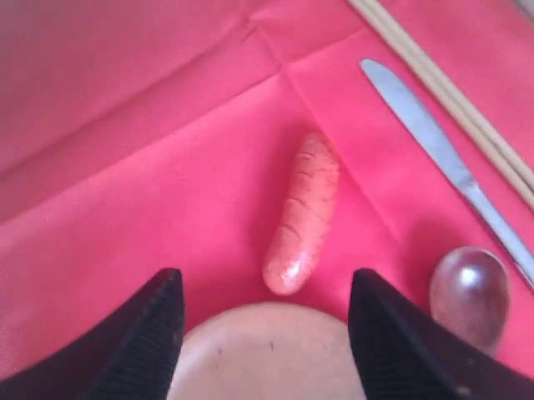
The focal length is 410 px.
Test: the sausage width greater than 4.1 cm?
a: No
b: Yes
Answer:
a: No
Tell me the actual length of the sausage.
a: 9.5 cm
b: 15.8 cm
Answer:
a: 9.5 cm
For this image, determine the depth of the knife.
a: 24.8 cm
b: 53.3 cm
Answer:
a: 24.8 cm
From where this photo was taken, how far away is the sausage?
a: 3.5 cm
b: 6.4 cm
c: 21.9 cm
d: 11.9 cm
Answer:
c: 21.9 cm
